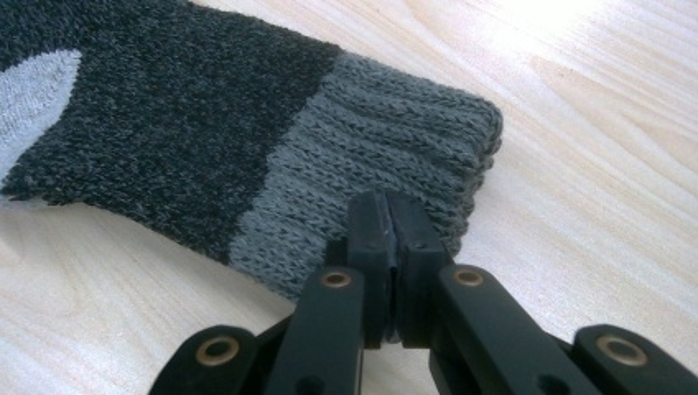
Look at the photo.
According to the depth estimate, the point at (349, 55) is 11 centimetres from the camera.
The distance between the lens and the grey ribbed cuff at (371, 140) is 10 centimetres.
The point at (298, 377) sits 5 centimetres from the camera.
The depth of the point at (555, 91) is 15 centimetres.
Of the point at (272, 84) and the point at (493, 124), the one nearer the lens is the point at (493, 124).
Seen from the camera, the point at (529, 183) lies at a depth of 14 centimetres.
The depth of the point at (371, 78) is 10 centimetres.
